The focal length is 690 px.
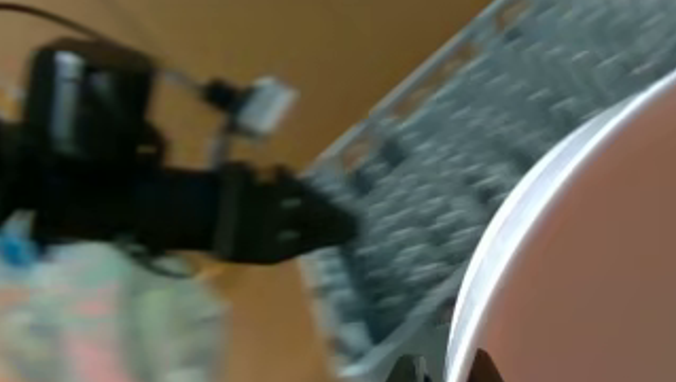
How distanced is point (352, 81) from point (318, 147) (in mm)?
113

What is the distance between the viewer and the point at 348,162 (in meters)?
0.92

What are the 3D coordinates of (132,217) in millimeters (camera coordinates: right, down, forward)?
(-127, 16, 456)

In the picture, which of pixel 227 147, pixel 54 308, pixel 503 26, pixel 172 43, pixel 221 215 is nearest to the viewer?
pixel 221 215

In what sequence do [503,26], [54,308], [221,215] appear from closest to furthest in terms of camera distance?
[221,215] → [503,26] → [54,308]

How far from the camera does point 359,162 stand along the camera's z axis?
91.6cm

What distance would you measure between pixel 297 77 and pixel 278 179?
59.3 centimetres

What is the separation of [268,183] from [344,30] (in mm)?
605

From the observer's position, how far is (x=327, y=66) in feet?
3.39

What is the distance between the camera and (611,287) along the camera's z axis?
10.9 centimetres

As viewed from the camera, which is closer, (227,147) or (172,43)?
(227,147)

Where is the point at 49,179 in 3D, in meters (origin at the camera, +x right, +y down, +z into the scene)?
(-0.171, -0.008, 0.439)

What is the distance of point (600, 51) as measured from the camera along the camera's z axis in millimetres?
641

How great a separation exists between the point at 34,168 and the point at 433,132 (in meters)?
0.49

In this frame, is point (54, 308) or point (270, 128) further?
point (54, 308)

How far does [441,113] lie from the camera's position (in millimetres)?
825

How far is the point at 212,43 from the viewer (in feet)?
3.33

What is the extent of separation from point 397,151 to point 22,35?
55.3 centimetres

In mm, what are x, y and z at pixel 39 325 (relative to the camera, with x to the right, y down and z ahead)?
(-460, 209, 1153)

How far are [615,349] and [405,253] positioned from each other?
62.0 centimetres

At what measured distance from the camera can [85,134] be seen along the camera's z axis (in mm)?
427

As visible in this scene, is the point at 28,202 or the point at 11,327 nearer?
the point at 28,202

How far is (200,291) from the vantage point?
45.43 inches
